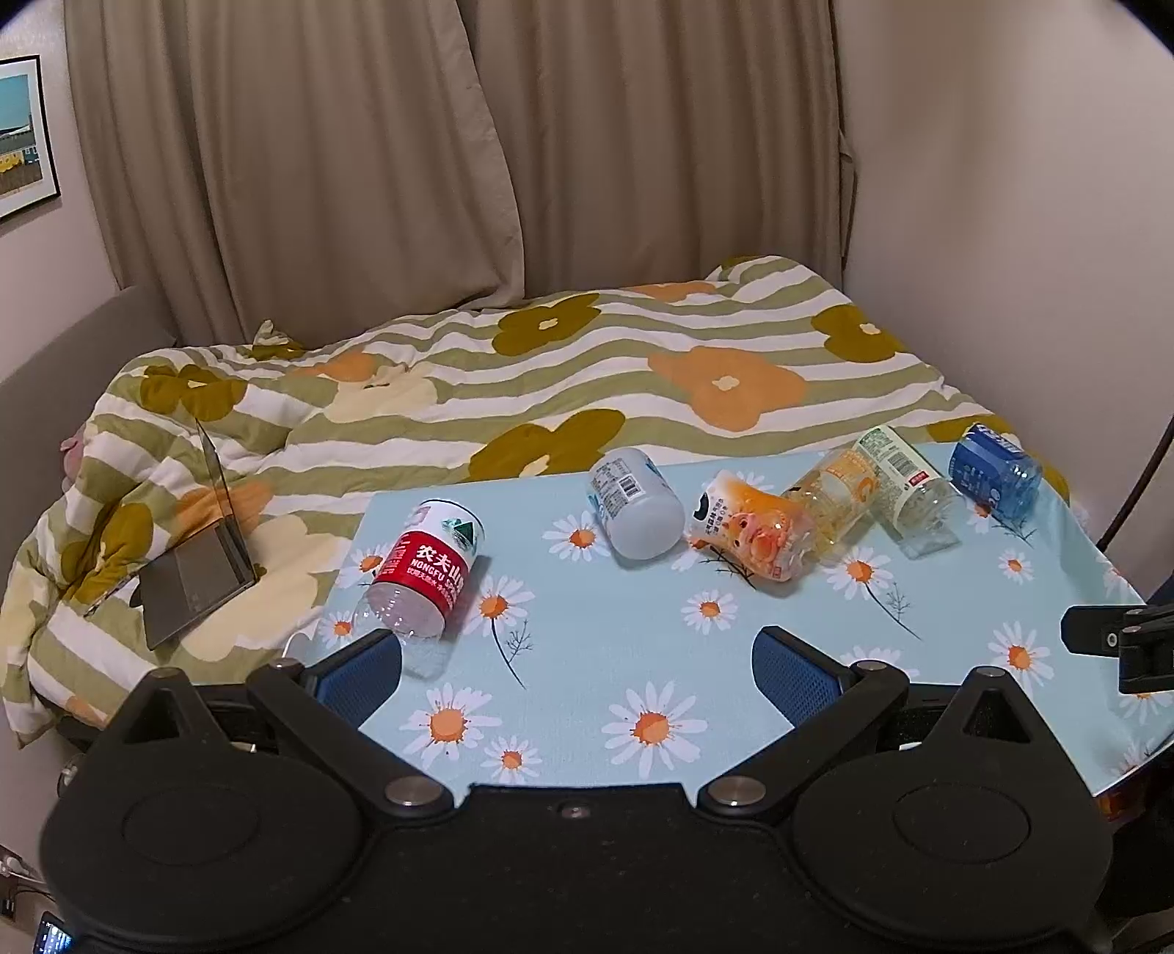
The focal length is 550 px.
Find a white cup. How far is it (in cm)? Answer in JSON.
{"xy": [635, 502], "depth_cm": 40.3}
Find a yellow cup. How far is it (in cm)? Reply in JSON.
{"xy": [837, 491], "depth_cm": 38.7}
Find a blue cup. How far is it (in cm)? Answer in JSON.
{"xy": [995, 465], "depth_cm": 39.4}
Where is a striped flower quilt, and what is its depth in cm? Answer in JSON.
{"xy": [514, 366], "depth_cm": 114.1}
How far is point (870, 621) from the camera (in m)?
0.358
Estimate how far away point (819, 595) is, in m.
0.382
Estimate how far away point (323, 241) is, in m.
1.330
